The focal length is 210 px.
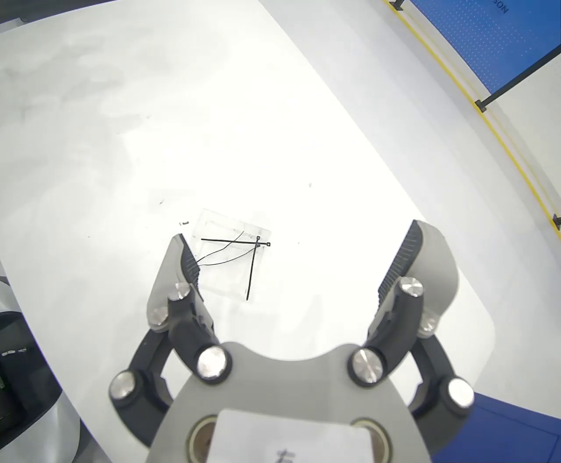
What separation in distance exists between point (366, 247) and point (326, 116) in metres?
0.272

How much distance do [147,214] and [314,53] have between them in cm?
194.0

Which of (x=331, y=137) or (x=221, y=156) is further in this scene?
(x=331, y=137)

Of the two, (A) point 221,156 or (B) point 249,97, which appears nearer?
(A) point 221,156

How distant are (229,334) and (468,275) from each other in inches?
71.73

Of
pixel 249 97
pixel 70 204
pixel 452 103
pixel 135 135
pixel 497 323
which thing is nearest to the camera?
pixel 70 204

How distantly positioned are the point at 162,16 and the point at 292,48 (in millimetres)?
282

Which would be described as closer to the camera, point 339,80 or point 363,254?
point 363,254

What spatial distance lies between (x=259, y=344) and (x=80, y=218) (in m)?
0.288

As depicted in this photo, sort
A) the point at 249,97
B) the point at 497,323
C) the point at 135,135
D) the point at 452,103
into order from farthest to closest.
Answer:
the point at 452,103 → the point at 497,323 → the point at 249,97 → the point at 135,135

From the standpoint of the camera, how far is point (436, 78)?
1.982 metres

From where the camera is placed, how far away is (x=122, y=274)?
24.9 centimetres

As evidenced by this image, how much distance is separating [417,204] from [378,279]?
55.05 inches

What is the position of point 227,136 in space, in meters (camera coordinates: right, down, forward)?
(-0.095, -0.148, 0.346)

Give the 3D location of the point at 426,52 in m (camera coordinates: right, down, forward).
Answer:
(1.531, -1.849, 2.082)

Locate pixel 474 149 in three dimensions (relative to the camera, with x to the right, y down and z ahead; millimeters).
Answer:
(1778, -694, 1838)

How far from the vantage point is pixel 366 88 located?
164.9 cm

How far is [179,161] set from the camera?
12.21 inches

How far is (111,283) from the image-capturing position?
0.243 metres

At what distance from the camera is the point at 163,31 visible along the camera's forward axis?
0.373 metres

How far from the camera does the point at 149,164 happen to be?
296mm

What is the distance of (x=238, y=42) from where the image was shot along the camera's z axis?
416 millimetres

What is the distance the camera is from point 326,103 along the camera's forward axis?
0.432 m
